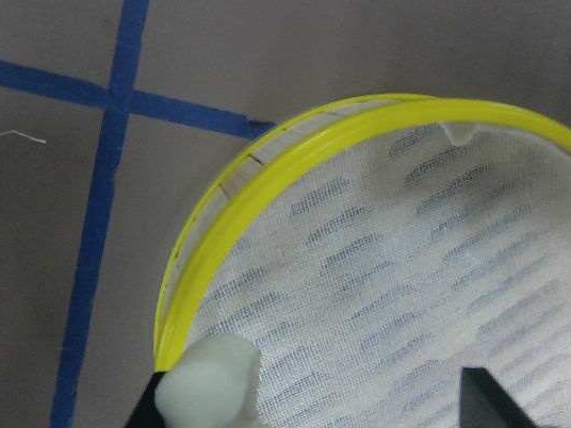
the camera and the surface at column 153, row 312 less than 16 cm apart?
no
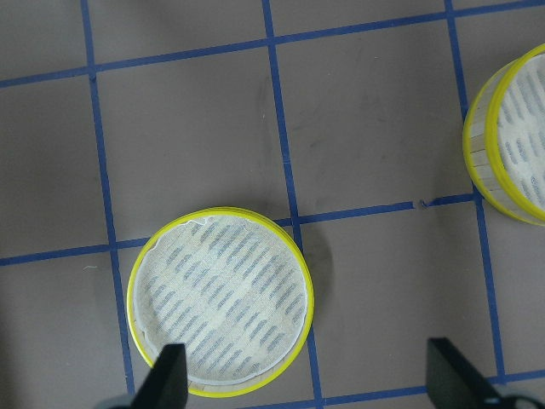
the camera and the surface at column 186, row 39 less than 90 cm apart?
yes
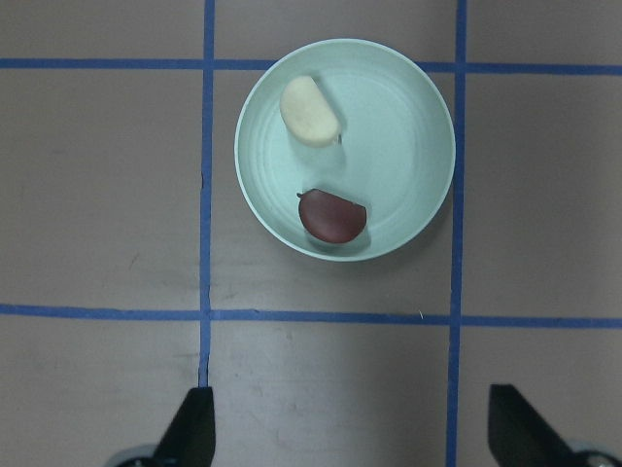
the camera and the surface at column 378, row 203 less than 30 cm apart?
no
